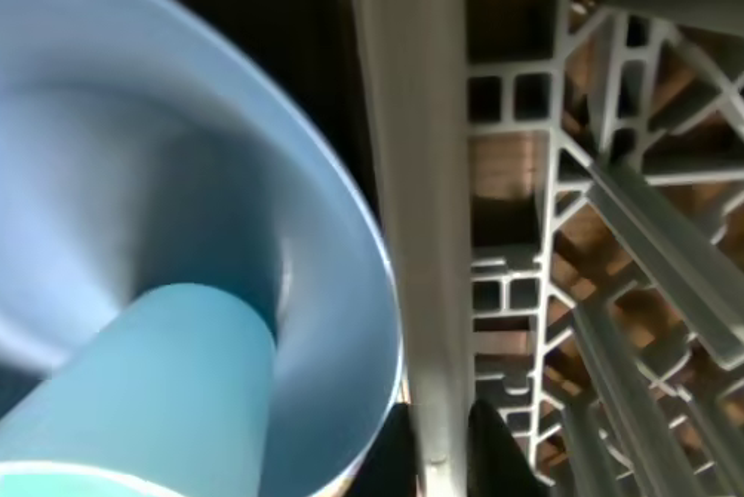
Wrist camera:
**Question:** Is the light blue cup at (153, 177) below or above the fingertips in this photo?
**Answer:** above

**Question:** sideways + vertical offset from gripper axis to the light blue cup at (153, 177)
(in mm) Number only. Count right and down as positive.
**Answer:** (-89, -32)

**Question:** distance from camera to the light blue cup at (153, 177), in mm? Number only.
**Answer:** 155

